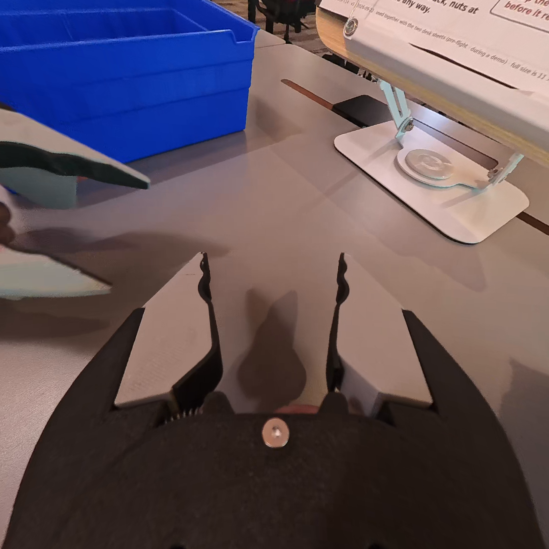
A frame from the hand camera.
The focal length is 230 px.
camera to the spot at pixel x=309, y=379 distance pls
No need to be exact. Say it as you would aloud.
six inches
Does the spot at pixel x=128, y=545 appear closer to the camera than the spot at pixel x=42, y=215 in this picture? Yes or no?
yes
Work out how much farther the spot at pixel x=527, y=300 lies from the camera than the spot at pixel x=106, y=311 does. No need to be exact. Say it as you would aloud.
two inches
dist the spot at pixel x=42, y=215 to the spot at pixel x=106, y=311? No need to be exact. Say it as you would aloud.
five inches
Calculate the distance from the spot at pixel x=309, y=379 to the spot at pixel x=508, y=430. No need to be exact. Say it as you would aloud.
five inches
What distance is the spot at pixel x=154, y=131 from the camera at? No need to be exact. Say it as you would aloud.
ten inches
